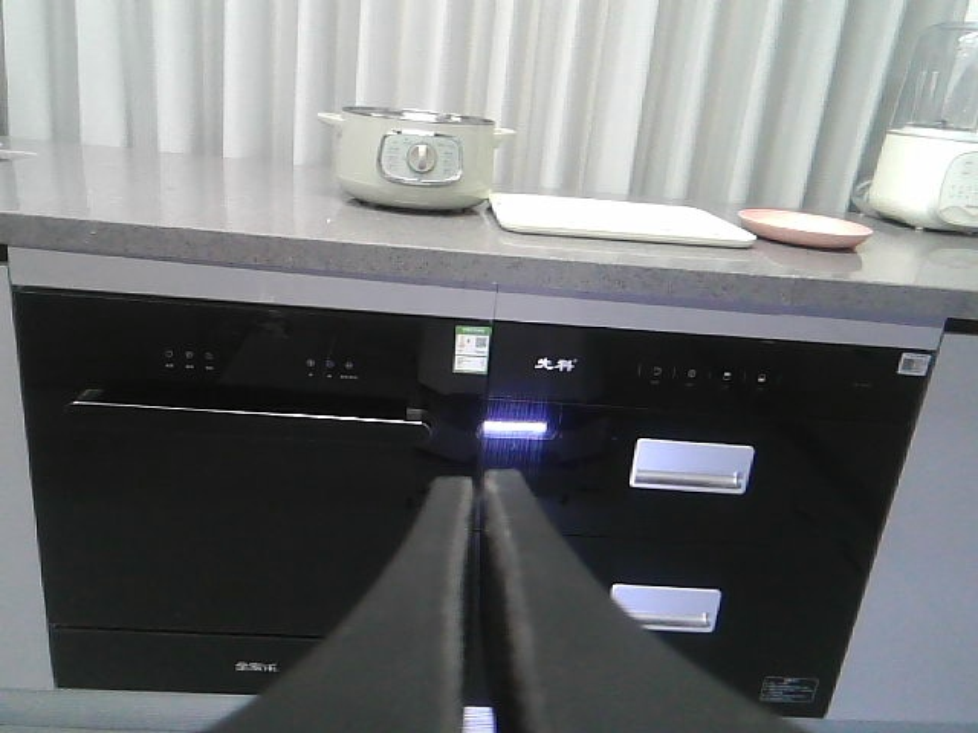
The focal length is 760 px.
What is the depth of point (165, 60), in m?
1.438
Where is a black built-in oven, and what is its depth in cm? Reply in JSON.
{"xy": [236, 458], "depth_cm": 98.9}
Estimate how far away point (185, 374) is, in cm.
95.4
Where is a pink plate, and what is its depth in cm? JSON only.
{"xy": [810, 229], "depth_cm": 110.1}
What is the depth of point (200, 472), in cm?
99.3
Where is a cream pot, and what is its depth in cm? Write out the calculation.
Position in the image: (413, 159)
Opposite edges: (335, 151), (493, 166)
Size in the image = √((493 − 335)² + (166 − 151)²) = 159 px
Physical size ≈ 23.5 cm
Distance = focal length × physical size ÷ size in the image = 760 × 23.5 ÷ 159 = 112.3 cm
